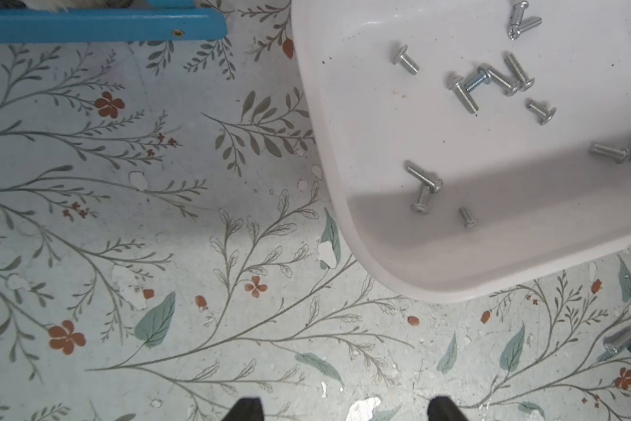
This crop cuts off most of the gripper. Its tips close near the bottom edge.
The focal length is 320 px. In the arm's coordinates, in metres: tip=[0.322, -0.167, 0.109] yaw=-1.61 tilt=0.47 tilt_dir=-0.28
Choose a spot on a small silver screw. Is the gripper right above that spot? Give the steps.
Small silver screw: pixel (402, 56)
Where the gripper would land: (332, 316)
Offset right in the image ≈ 0.043 m
Offset up in the image ≈ 0.150 m
Image right, in the arm's axes = (cos(yaw), sin(yaw)) = (cos(-1.61), sin(-1.61)) = (-0.039, -0.999)
Image up, in the arm's axes = (-sin(yaw), cos(yaw)) = (0.999, -0.039)
Move = offset right × image right + offset up × image up = 0.043 × (-0.039, -0.999) + 0.150 × (0.999, -0.039) = (0.148, -0.049) m
Target = tip + move = (0.322, -0.167) + (0.148, -0.049) = (0.470, -0.216) m
Length of the move = √(0.148² + (-0.049)²) = 0.156 m
Lined up (within 0.02 m)? 0.156 ≥ 0.02, so no
